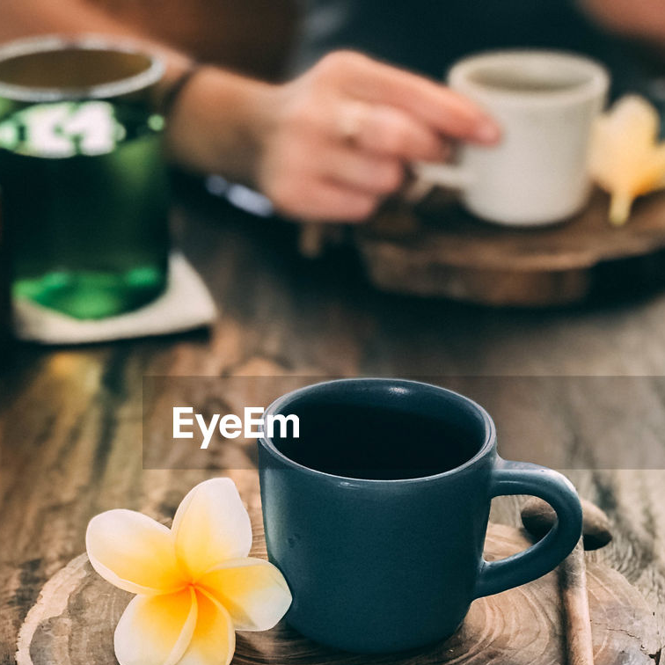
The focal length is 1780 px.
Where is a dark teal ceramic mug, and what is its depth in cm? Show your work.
Pixel: (395, 511)
Opposite edges: (262, 478), (566, 554)
Span in pixels = sqrt((566 - 262)^2 + (554 - 478)^2) = 313 px
True span: about 10.9 cm
Distance = focal length * true span / span in pixels = 1780 * 10.9 / 313 = 62.0 cm
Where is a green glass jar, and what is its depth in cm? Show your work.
Pixel: (78, 170)
Opposite edges: (51, 37), (107, 314)
Span in pixels = sqrt((107 - 51)^2 + (314 - 37)^2) = 283 px
True span: about 14.1 cm
Distance = focal length * true span / span in pixels = 1780 * 14.1 / 283 = 88.7 cm
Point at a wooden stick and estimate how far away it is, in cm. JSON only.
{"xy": [580, 659], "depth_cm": 61.4}
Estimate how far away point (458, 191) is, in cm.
101.1
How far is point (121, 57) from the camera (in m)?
0.928
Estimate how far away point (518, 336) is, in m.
0.916
